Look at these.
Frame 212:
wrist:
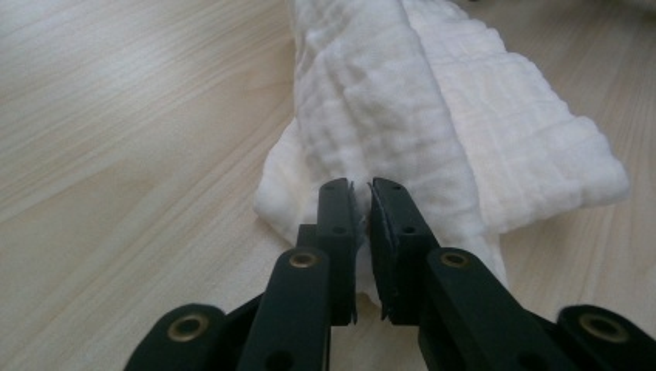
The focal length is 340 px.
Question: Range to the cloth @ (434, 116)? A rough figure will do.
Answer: About 0.10 m.

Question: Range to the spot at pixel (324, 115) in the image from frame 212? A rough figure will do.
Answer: About 0.12 m.

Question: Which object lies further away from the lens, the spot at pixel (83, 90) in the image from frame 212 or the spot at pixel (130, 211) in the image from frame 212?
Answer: The spot at pixel (83, 90) in the image from frame 212.

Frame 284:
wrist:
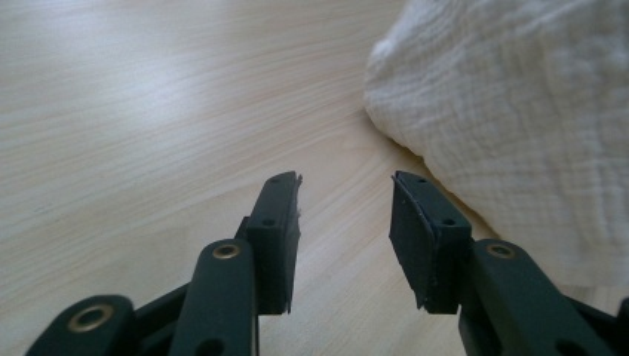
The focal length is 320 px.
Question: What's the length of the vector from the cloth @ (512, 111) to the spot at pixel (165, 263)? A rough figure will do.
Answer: About 0.18 m.

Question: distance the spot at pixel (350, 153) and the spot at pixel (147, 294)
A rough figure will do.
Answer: About 0.15 m.

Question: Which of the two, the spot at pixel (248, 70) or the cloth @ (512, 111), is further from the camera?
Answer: The spot at pixel (248, 70).

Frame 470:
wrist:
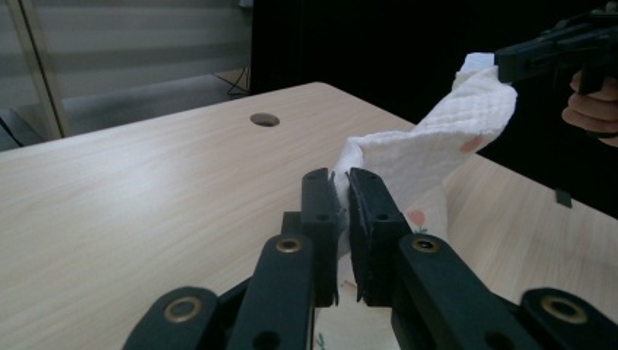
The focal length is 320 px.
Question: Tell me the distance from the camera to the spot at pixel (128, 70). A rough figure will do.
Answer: About 1.41 m.

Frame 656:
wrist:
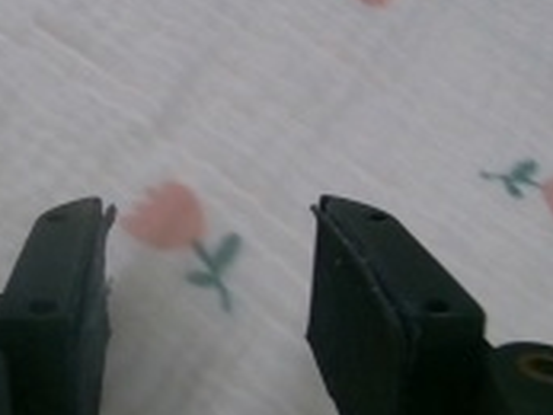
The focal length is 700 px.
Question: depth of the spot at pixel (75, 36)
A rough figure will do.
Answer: About 0.16 m.

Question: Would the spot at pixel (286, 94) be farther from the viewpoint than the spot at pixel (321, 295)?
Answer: Yes.

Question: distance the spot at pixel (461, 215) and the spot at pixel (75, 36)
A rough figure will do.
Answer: About 0.10 m.

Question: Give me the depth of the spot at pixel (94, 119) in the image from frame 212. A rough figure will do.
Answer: About 0.15 m.

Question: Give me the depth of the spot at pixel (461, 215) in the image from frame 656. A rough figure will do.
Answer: About 0.17 m.

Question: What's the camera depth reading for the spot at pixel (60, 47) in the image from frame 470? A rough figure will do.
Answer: About 1.18 m.

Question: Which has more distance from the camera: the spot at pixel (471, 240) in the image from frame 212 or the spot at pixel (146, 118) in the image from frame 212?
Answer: The spot at pixel (146, 118) in the image from frame 212.

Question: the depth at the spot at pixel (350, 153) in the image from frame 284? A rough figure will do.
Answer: About 0.22 m.

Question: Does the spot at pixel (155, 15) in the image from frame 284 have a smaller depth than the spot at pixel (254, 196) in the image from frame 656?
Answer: No.

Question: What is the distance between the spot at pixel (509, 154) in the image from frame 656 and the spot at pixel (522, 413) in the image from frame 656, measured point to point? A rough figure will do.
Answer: About 0.13 m.

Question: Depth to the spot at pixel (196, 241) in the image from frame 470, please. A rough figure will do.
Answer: About 0.30 m.

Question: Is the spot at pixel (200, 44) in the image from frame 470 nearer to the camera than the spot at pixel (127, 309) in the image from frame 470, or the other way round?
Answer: The spot at pixel (127, 309) in the image from frame 470.

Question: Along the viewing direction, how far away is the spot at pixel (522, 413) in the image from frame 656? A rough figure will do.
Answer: About 0.07 m.

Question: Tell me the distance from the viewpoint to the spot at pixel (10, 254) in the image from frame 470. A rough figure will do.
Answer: About 0.26 m.

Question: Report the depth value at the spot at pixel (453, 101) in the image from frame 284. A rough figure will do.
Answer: About 0.18 m.

